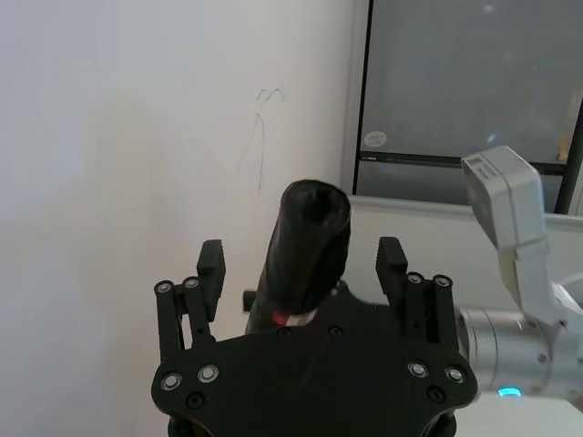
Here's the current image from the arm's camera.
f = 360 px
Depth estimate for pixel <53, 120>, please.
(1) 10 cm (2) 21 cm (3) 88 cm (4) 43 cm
2
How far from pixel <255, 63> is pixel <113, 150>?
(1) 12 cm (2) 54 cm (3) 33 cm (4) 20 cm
3
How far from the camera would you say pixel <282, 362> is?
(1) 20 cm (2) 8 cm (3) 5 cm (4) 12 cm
4
